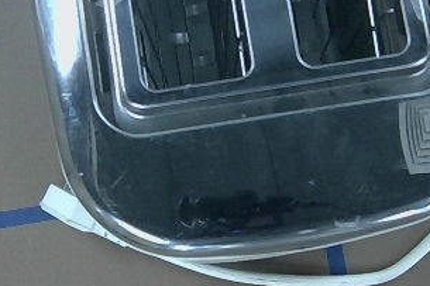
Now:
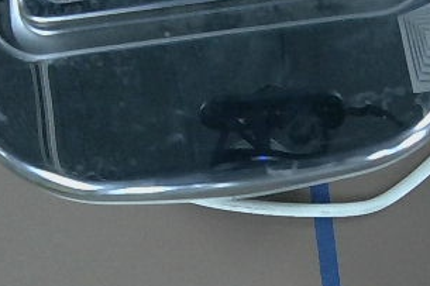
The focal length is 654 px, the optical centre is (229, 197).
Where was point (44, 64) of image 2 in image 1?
[145, 141]
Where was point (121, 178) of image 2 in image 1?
[212, 234]
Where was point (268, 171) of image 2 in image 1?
[336, 224]
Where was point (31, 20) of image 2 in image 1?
[133, 107]
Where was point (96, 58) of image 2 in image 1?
[188, 136]
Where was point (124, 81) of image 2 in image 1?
[212, 153]
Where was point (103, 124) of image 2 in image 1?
[195, 190]
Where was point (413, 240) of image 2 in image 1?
out of view
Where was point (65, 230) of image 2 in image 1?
out of view
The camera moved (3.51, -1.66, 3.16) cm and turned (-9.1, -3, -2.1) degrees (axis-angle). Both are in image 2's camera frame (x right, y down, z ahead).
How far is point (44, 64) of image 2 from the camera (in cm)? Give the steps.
In image 1: (145, 141)
Lens distortion: small
Corrected for the turn = (145, 141) rotated by (9.1, 3, 2.1) degrees = (182, 32)
Disparity in x = 182 − 44 = 138 px
Pixels from centre = 182 − 229 = -47 px
Depth = (focal length × move right − pixels from centre × move ahead) / disparity = (654 × 3.51 − (-47) × 3.16) / 138 = (2295.54 − (-148.52)) / 138 = 2444.06 / 138 = 17.7 cm
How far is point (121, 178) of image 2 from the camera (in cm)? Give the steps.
In image 1: (212, 234)
Lens distortion: small
Corrected for the turn = (212, 234) rotated by (9.1, 3, 2.1) degrees = (247, 130)
Disparity in x = 247 − 121 = 126 px
Pixels from centre = 247 − 229 = 18 px
Depth = (focal length × move right − pixels from centre × move ahead) / disparity = (654 × 3.51 − 18 × 3.16) / 126 = (2295.54 − 56.88) / 126 = 2238.66 / 126 = 17.8 cm
